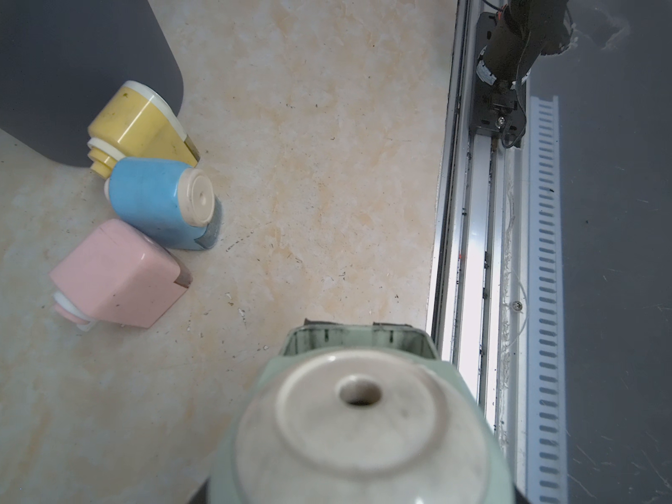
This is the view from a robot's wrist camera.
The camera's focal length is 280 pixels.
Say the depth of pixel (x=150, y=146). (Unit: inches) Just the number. 10.7
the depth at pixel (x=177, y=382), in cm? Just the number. 26.5
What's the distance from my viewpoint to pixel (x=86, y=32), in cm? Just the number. 24.0
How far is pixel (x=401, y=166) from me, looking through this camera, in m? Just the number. 0.343
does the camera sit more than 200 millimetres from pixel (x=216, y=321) Yes.
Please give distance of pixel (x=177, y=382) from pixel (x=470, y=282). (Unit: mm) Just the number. 309
